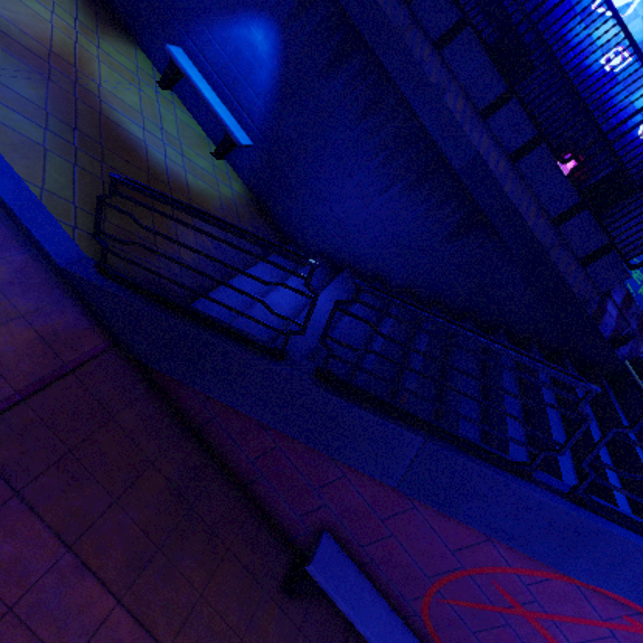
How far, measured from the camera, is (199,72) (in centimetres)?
1132

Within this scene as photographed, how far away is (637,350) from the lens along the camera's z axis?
1165 centimetres

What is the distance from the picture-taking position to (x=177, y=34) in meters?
11.2

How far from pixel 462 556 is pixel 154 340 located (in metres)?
4.58

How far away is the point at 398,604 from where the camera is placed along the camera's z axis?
6399 mm

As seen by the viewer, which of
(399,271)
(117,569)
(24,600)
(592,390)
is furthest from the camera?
(399,271)

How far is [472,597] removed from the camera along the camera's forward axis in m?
6.02

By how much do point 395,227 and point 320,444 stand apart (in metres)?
6.63

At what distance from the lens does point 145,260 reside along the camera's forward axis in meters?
7.41

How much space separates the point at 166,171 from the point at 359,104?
4.14 meters

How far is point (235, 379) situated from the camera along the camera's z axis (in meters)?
5.86

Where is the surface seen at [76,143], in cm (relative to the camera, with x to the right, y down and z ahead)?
(-378, -269, 771)

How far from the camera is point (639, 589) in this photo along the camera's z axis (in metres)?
5.34

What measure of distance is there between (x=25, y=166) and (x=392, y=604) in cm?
763

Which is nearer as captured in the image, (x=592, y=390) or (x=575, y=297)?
(x=592, y=390)

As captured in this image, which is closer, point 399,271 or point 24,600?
point 24,600

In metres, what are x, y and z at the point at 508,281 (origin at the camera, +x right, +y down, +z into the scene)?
(3.89, -0.76, 11.01)

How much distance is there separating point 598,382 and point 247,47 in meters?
9.85

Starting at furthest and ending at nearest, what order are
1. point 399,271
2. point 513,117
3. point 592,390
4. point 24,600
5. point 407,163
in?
point 399,271
point 407,163
point 513,117
point 592,390
point 24,600

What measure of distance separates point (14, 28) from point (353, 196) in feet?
21.9

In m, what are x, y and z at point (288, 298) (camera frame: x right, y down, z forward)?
(-0.64, -0.37, 9.17)

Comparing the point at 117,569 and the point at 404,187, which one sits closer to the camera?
the point at 117,569

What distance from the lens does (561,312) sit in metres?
10.9
